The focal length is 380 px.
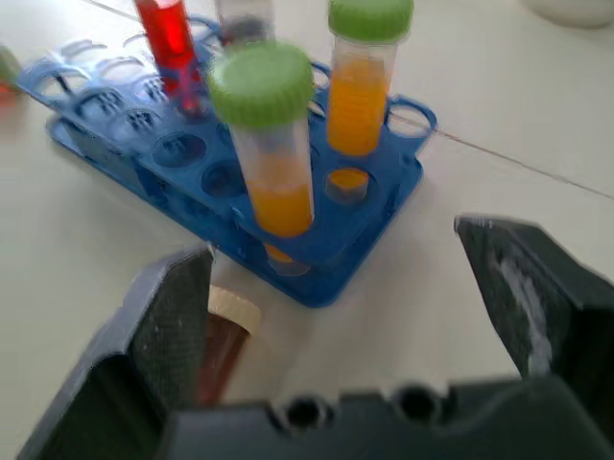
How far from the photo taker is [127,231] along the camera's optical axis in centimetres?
22.3

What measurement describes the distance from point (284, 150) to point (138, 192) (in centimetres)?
14.0

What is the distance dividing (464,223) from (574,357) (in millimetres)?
44

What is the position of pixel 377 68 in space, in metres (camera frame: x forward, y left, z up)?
(0.162, -0.033, 0.070)

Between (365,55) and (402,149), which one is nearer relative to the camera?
(365,55)

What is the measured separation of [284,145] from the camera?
0.129m

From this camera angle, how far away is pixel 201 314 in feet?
0.301

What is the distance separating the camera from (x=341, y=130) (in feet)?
0.623

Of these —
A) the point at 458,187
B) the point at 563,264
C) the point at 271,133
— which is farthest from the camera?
the point at 458,187

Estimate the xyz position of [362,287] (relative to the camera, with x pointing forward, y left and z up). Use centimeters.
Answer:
(21.1, -3.4, -3.1)

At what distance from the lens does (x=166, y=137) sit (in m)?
0.206

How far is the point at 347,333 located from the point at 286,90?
12.9 centimetres

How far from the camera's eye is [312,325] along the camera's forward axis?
0.197m

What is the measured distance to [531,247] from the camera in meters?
0.070

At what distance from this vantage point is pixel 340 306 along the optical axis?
0.670 ft

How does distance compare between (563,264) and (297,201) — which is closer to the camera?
(563,264)

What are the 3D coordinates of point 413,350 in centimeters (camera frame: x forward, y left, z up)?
(19.3, -5.7, -6.1)

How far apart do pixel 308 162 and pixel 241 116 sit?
41 mm

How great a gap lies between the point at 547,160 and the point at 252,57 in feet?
0.828

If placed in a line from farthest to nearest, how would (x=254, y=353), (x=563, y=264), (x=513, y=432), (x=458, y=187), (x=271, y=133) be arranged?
(x=458, y=187), (x=254, y=353), (x=271, y=133), (x=563, y=264), (x=513, y=432)

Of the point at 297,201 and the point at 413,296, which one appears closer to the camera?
the point at 297,201

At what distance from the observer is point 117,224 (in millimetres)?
225

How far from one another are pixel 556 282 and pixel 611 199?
264 mm
